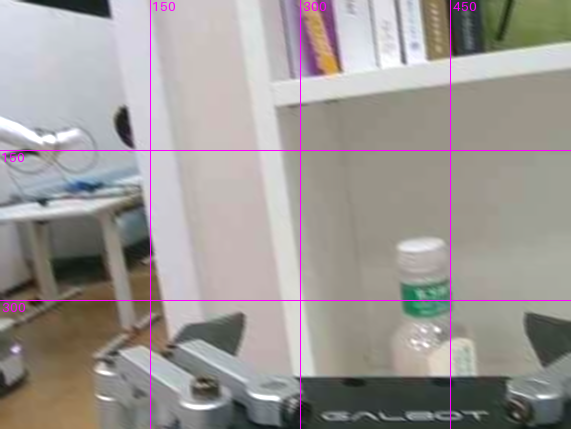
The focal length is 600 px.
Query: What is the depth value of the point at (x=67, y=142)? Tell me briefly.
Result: Approximately 2886 millimeters.
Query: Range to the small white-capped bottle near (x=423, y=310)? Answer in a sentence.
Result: The camera is 476 millimeters from the small white-capped bottle near (x=423, y=310).
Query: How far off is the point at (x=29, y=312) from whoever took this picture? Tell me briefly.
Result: Depth: 3907 millimeters.
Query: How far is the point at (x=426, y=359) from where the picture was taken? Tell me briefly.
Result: About 470 millimeters.
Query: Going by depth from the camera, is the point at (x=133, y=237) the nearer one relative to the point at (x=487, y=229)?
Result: nope
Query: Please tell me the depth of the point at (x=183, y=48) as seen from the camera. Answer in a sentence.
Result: It's about 733 millimeters away.
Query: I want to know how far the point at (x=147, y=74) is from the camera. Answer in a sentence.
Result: Its depth is about 742 millimeters.
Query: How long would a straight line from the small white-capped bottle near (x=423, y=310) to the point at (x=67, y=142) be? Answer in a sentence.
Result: It's about 2683 millimeters.
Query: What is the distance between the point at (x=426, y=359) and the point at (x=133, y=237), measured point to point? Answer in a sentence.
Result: I'd say 4172 millimeters.
